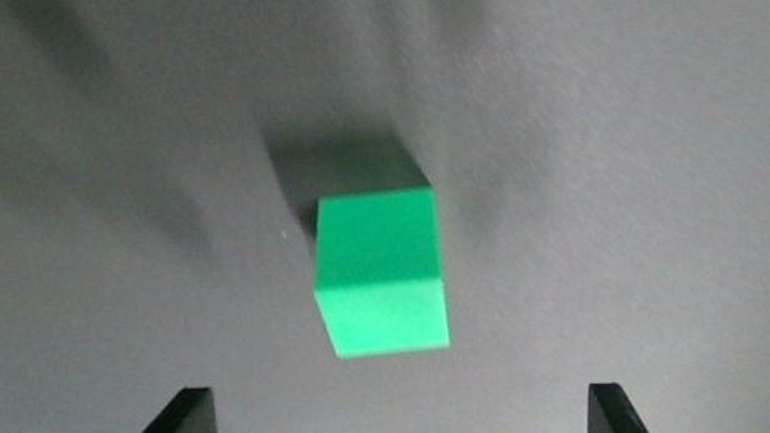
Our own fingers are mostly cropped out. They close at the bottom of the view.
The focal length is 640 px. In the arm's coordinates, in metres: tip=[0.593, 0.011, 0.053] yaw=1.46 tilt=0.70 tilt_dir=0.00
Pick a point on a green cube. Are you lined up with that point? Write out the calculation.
Green cube: pixel (382, 274)
Going straight down, the gripper lands at: (398, 327)
Gap right in the picture ≈ -0.002 m
Gap up in the picture ≈ 0.020 m
Picture right, in the arm's axes = (cos(yaw), sin(yaw)) = (cos(1.46), sin(1.46)) = (0.111, 0.994)
Picture up, in the arm's axes = (-sin(yaw), cos(yaw)) = (-0.994, 0.111)
Move = gap right × picture right + gap up × picture up = -0.002 × (0.111, 0.994) + 0.020 × (-0.994, 0.111) = (-0.020, 0.000) m
New position = tip + move = (0.593, 0.011) + (-0.020, 0.000) = (0.573, 0.011) m
Length of the move = √((-0.020)² + 0.000²) = 0.02000 m
Lined up (within 0.02 m)? 0.02000 ≥ 0.02, so no
